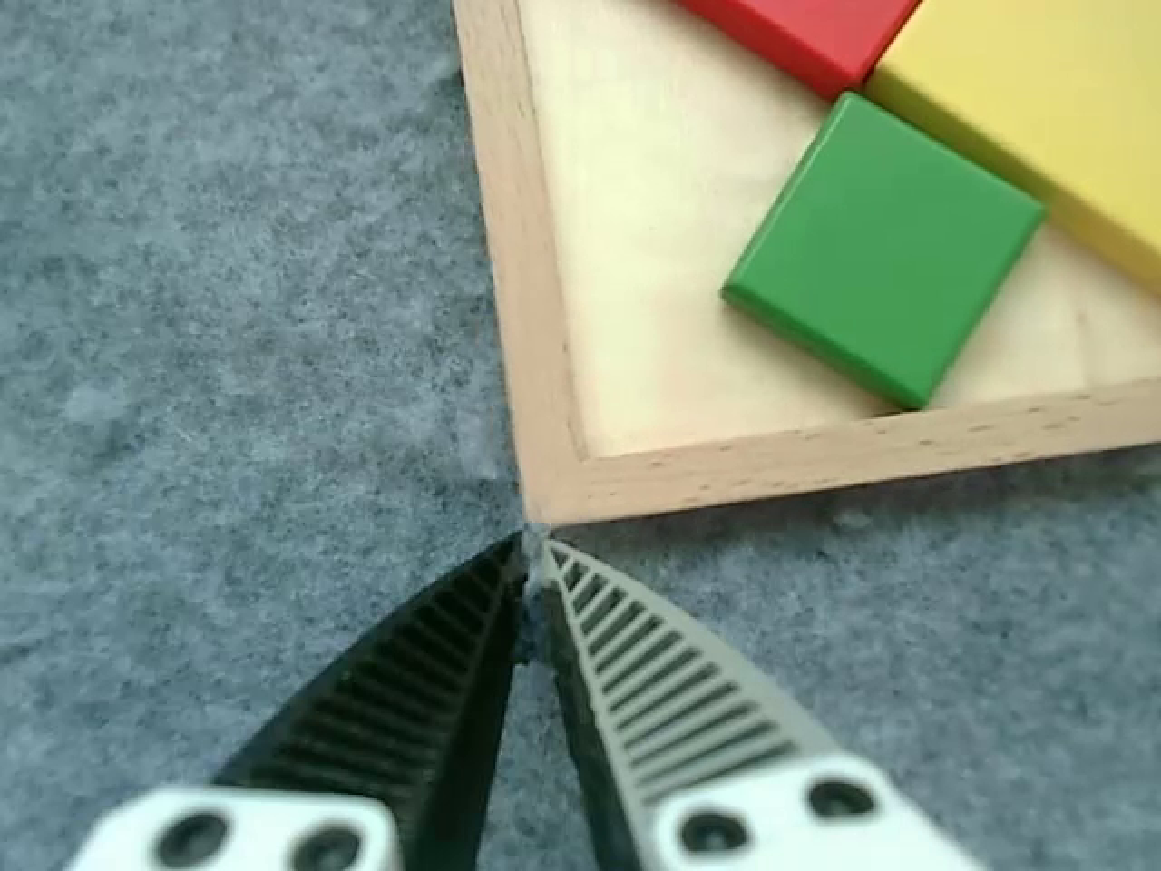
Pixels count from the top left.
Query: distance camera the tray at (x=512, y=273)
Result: 12.9 centimetres.
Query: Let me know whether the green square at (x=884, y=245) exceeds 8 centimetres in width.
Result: Nope.
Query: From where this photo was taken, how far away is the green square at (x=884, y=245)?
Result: 11.9 centimetres.
